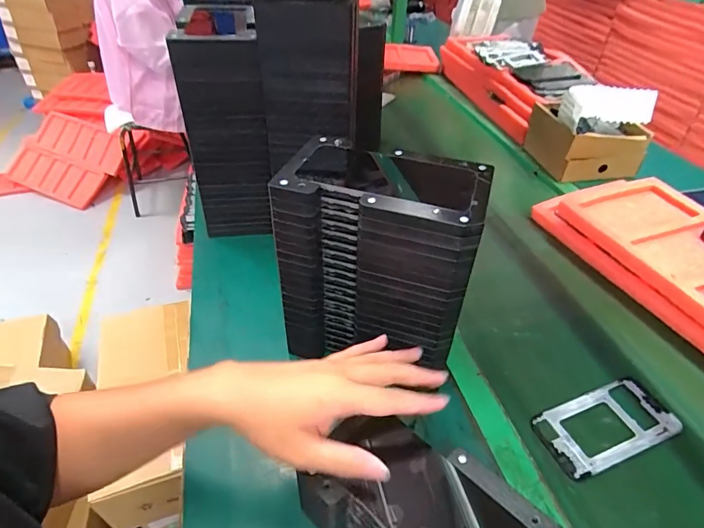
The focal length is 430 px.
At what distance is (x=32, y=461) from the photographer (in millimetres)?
322

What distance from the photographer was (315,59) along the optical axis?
0.523 m

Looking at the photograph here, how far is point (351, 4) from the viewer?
0.485 meters

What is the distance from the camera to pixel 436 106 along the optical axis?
52.68 inches

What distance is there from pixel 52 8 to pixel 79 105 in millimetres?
493

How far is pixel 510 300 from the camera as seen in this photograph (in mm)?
643

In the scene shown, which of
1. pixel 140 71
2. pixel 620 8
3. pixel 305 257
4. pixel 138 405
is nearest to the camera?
pixel 138 405

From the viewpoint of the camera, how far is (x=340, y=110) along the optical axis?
57.0 cm

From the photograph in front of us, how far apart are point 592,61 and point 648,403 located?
2.419 metres

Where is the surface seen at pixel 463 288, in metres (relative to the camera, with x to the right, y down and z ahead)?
(0.101, 0.022, 0.388)

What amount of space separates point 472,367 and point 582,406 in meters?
0.131

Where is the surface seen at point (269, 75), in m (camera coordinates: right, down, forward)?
(-0.105, -0.240, 0.544)

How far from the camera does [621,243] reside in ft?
2.148

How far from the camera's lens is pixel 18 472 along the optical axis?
0.312 m

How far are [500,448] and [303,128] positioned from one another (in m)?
0.465

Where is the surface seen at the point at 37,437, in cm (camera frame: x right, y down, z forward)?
(-24.0, 13.3, 32.7)

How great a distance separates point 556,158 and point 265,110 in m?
0.616

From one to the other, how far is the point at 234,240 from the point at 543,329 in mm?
495

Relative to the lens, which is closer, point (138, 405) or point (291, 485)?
point (138, 405)

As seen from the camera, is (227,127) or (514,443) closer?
(514,443)

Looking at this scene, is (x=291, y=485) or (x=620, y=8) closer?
(x=291, y=485)

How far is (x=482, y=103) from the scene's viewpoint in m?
1.160

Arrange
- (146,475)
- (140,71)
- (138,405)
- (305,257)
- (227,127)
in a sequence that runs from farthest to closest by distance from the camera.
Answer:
(140,71) > (146,475) > (227,127) > (305,257) > (138,405)
